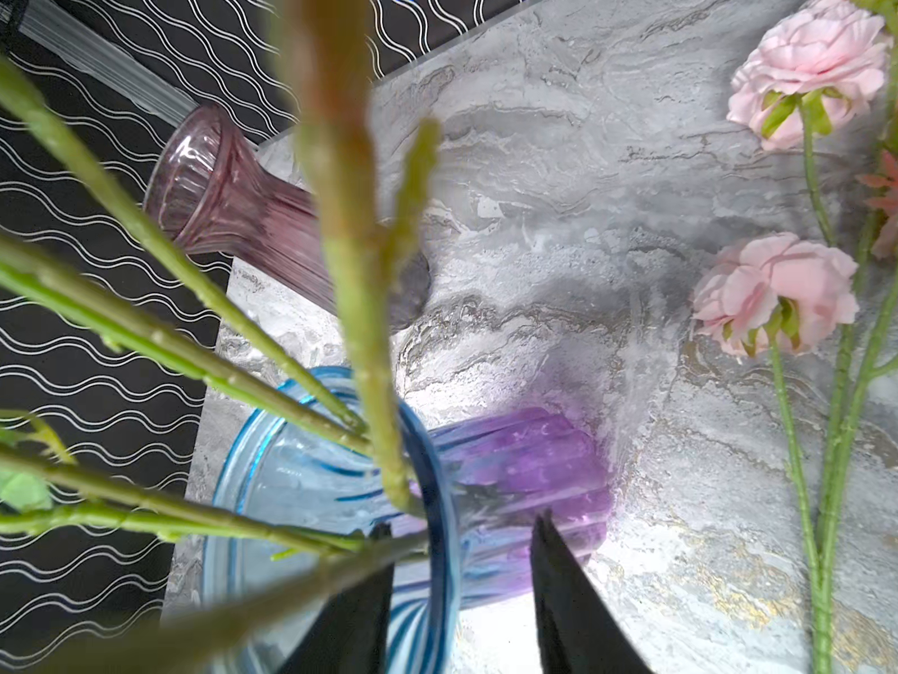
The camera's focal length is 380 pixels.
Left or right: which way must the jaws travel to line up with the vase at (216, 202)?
For the vase at (216, 202), it's left.
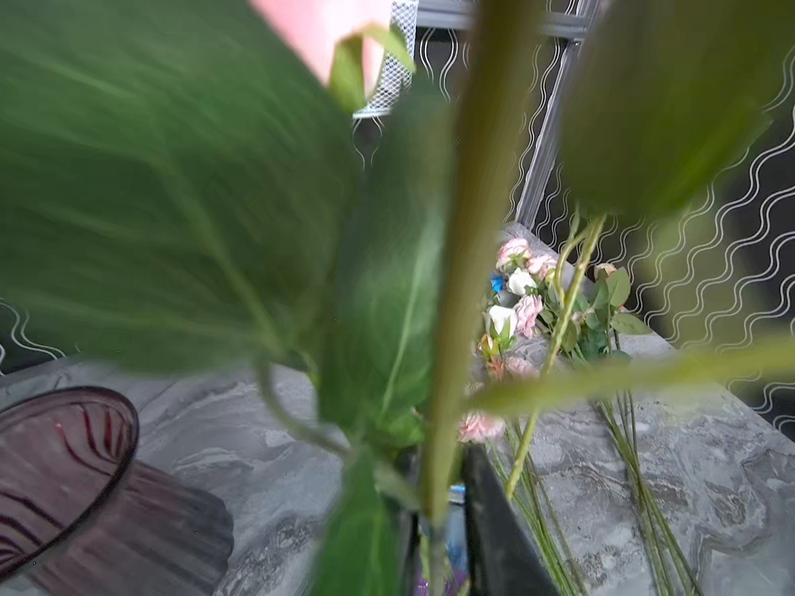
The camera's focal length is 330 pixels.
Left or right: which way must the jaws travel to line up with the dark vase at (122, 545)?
For the dark vase at (122, 545), it's left.
